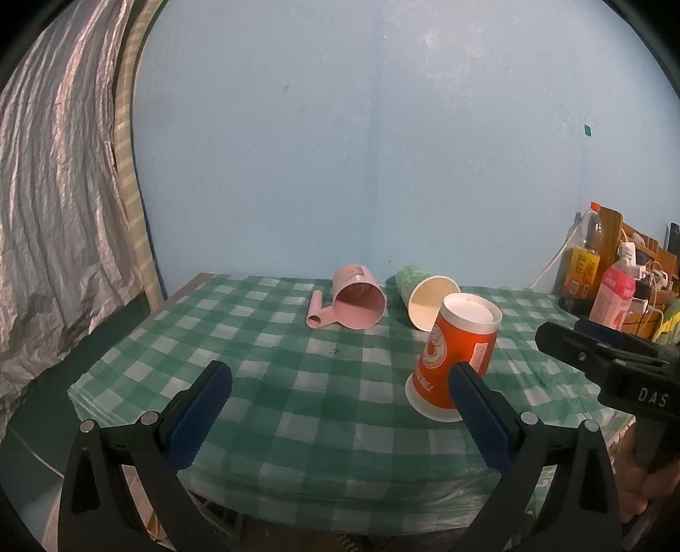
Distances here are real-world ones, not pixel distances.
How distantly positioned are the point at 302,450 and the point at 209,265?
0.462m

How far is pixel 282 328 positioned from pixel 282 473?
0.216m

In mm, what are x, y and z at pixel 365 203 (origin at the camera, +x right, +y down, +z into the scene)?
(50, -155, 471)

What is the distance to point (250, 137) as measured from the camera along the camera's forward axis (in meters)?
0.421

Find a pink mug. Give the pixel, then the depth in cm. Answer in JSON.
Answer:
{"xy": [357, 297], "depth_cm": 41.1}

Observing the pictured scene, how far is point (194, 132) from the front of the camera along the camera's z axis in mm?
409

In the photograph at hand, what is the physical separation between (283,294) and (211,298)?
12.8 centimetres

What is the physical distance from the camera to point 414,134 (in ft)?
1.353

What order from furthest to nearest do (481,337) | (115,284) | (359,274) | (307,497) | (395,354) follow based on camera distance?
(115,284) > (359,274) > (395,354) > (481,337) > (307,497)

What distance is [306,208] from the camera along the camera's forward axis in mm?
477

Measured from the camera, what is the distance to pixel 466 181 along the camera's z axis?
44.2 cm

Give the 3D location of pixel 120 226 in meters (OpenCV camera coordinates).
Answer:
(-0.474, -0.130, 0.411)

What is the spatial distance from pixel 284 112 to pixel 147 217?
0.393 metres

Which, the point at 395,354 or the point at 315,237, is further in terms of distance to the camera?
the point at 315,237

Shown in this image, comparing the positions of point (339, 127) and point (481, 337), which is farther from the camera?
point (339, 127)

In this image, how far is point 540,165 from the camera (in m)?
0.406

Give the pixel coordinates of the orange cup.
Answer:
(453, 361)

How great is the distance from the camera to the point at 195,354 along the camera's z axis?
28.4cm

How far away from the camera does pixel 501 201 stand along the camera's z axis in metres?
0.453
